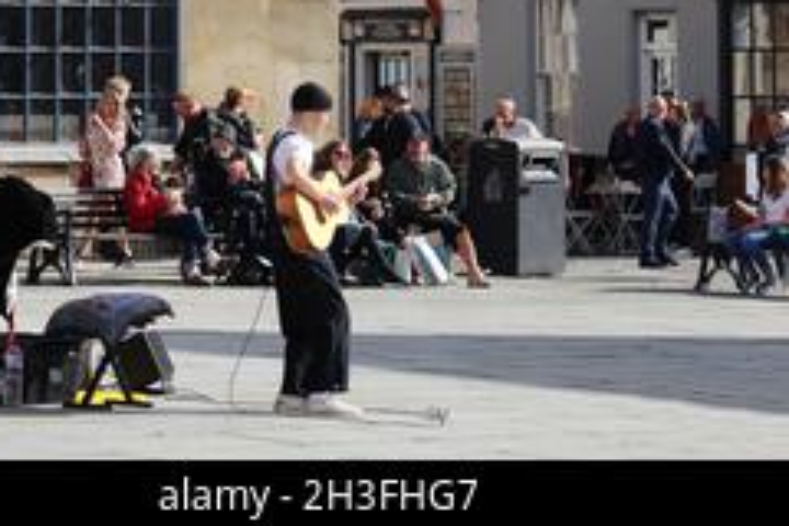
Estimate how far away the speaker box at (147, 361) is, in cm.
1782.8
